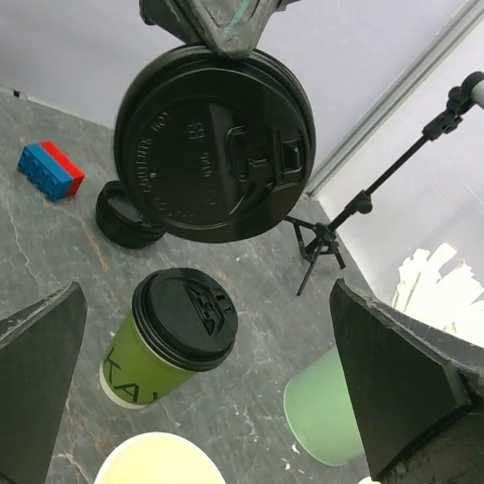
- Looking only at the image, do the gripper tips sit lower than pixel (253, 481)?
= no
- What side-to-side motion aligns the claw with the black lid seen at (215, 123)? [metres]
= 0.003 right
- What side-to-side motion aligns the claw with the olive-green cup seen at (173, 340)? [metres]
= 0.025 left
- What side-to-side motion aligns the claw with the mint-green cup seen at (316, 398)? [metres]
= 0.112 right
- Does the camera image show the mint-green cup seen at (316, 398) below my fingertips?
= yes
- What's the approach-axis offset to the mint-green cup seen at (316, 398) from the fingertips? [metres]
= 0.082
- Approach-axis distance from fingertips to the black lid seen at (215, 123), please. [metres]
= 0.064
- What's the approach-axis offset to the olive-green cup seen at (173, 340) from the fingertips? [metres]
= 0.062
